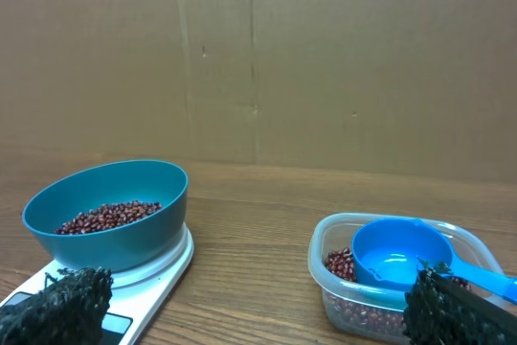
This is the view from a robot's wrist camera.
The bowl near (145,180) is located 361 mm from the end effector's fingertips.
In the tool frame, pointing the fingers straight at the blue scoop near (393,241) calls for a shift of 137 mm to the right and 132 mm down.
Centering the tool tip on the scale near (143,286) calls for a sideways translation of 125 mm to the left.
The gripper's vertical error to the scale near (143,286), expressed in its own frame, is 169 mm down.
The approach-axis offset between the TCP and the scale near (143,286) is 168 mm.
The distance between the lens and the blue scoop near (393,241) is 326 mm.
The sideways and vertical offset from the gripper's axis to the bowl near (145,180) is 161 mm to the left and 114 mm down.
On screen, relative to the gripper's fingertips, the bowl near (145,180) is higher.
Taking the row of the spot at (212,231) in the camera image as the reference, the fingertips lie below it.
